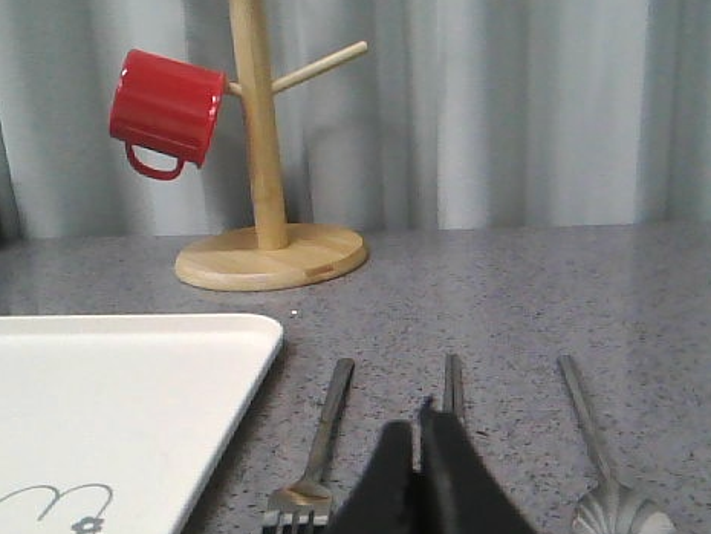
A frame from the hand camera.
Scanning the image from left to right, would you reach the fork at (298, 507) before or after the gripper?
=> before
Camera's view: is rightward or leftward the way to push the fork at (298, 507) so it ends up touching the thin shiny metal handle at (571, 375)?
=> rightward
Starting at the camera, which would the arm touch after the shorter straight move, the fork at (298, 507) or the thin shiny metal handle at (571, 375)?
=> the fork
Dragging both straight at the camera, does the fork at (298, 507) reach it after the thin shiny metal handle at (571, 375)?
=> no
